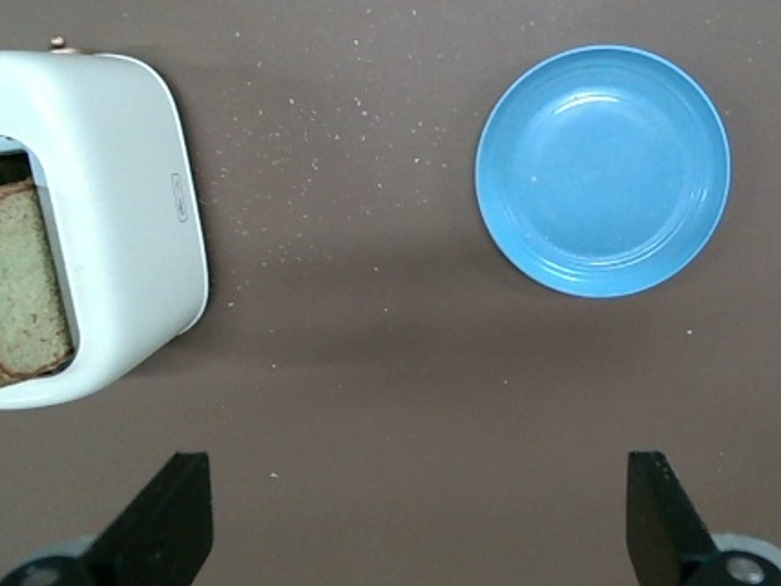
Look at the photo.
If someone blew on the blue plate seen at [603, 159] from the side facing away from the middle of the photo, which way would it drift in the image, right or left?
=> left
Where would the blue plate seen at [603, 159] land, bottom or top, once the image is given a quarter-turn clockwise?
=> bottom
